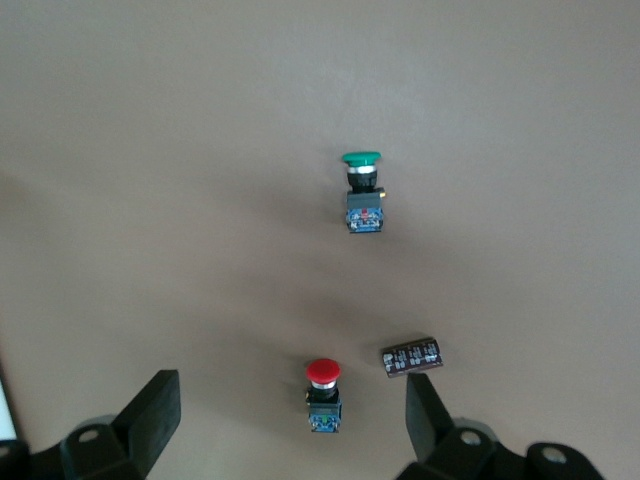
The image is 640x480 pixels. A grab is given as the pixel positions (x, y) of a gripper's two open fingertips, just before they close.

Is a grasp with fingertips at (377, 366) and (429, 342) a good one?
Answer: No

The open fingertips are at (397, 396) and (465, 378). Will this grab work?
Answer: No

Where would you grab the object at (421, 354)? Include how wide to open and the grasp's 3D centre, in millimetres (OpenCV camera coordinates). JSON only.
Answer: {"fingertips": [[403, 330], [417, 367]], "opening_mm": 49, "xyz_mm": [99, 121, 433]}

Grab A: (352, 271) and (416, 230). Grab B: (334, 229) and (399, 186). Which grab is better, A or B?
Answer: B

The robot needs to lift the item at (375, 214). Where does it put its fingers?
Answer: [[337, 193], [394, 189]]

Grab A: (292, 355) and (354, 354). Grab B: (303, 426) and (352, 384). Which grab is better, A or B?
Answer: B

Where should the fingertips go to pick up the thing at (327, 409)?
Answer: [[298, 391], [347, 391]]

